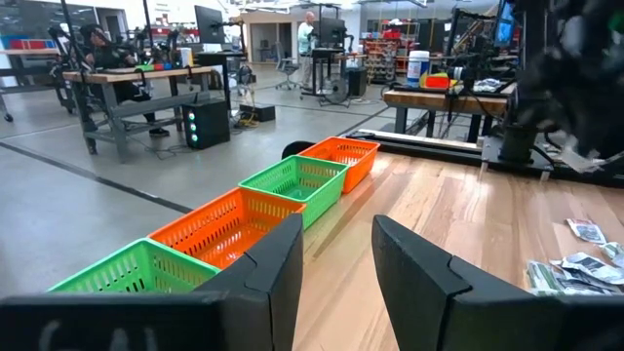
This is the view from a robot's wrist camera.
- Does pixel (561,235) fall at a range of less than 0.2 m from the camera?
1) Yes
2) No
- 2)
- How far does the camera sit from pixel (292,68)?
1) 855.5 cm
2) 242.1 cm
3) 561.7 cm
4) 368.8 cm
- 3)
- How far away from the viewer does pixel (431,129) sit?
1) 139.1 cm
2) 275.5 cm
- 2)
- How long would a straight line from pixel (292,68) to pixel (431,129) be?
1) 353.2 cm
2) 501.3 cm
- 1)
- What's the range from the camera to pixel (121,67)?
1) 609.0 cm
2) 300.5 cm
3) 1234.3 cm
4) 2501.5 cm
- 2)
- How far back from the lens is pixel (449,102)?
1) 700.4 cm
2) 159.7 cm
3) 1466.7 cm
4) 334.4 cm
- 2)
